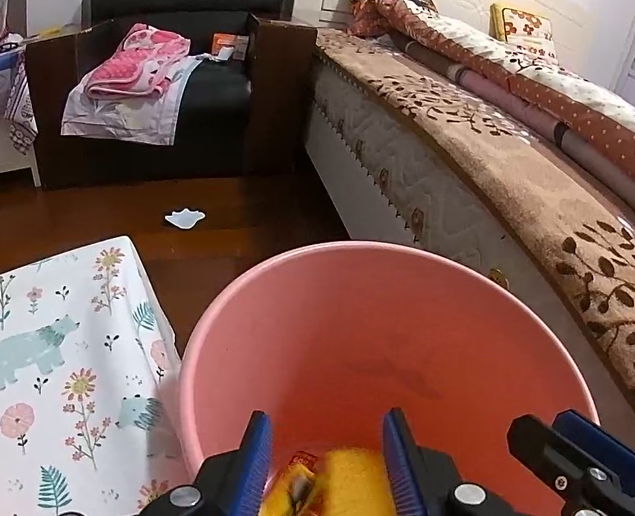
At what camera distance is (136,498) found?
0.466 ft

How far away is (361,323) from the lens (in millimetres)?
286

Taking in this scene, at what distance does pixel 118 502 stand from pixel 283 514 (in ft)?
0.572

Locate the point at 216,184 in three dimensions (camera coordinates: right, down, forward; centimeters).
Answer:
(-33.5, -25.1, 129.3)

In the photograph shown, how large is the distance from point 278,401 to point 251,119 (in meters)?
1.089

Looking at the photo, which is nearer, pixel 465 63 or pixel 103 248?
pixel 103 248

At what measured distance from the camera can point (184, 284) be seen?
0.938 meters

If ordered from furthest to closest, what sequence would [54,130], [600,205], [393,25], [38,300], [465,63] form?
[393,25]
[54,130]
[465,63]
[600,205]
[38,300]

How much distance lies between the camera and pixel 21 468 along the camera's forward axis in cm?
14.0

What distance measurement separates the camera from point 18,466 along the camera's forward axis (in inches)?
5.50

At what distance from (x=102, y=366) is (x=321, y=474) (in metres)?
0.194

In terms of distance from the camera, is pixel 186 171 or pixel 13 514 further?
pixel 186 171

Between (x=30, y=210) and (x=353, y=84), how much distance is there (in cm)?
108.5

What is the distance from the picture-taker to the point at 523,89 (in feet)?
2.346

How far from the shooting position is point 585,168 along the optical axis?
23.17 inches

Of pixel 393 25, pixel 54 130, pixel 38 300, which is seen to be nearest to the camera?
pixel 38 300

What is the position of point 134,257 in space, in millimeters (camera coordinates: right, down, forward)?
(-129, -4, 263)

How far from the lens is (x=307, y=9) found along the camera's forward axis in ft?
4.953

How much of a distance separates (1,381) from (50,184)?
128.8 centimetres

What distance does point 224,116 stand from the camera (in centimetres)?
117.3

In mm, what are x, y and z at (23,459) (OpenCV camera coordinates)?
(-152, 94, 143)

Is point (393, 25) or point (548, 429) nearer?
point (548, 429)

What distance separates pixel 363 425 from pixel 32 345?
0.280 meters
